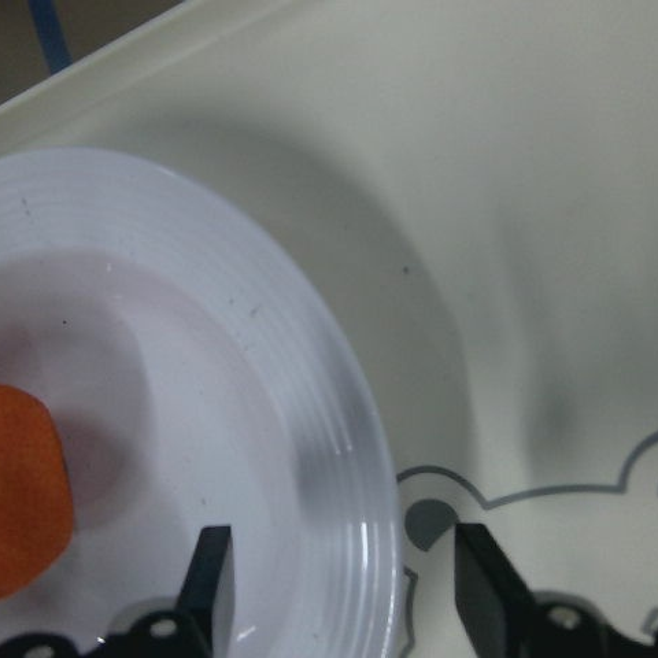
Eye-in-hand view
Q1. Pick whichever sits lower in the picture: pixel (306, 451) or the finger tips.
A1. the finger tips

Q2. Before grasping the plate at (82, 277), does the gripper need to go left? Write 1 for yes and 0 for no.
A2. 1

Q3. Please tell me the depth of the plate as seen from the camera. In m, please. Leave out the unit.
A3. 0.208

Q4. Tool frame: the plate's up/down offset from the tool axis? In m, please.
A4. up by 0.069

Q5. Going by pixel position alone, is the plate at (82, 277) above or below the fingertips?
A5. above

